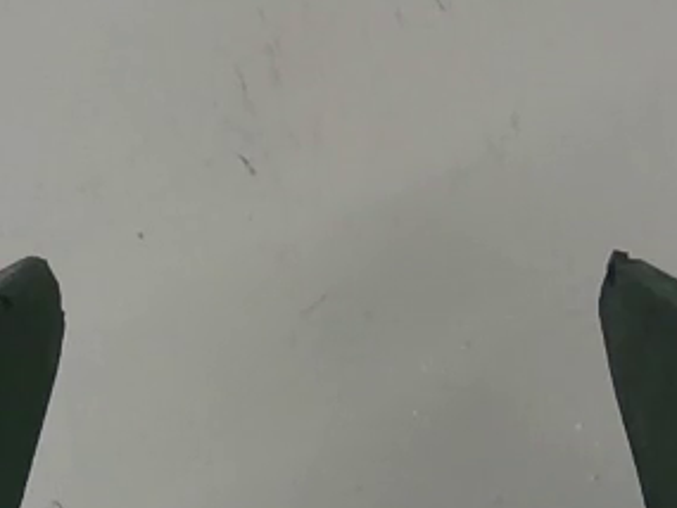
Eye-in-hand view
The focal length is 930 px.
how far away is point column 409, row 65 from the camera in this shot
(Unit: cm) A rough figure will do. 36
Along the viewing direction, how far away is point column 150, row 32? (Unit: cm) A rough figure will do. 41
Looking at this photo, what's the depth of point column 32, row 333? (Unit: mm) 137
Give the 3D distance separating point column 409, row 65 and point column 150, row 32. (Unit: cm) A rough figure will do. 13
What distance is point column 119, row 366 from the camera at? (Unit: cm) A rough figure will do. 35
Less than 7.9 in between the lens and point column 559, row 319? no
